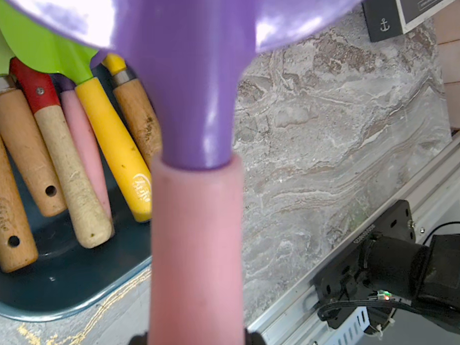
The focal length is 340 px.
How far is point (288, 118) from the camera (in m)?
0.360
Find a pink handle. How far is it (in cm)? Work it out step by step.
Pixel: (195, 337)
Endpoints: (150, 300), (242, 301)
Span in pixels = √((242 - 150)² + (301 - 300)²) = 92 px
Physical span ≈ 1.8 cm
Depth = focal length · physical span / span in pixels = 340 · 1.8 / 92 = 6.7 cm
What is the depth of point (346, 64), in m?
0.406
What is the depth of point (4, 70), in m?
0.205
